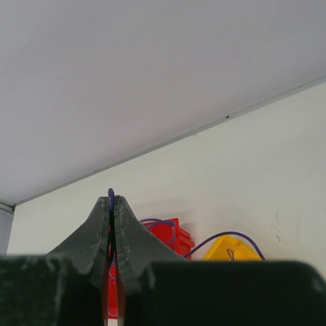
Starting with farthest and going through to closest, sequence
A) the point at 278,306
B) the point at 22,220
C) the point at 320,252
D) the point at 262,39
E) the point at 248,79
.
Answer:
the point at 22,220, the point at 248,79, the point at 262,39, the point at 320,252, the point at 278,306

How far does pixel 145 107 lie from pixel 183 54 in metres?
0.15

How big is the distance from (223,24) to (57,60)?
0.31m

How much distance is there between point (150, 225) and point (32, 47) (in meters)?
0.41

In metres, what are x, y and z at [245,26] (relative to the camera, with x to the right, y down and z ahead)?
(0.141, -0.241, 0.547)

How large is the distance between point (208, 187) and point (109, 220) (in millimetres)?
573

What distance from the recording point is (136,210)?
0.73m

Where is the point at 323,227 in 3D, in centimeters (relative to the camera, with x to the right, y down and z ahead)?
(26.2, 10.6, 53.7)

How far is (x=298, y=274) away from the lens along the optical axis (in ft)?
0.11

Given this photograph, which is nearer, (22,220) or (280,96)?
(280,96)

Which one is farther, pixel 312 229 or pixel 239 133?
pixel 239 133

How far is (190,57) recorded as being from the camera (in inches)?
22.93

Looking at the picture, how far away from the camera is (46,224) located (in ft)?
2.84

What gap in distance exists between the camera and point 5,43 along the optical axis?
497mm

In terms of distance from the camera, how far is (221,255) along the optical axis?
525mm

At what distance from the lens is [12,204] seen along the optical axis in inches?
38.97

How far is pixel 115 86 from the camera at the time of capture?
617mm
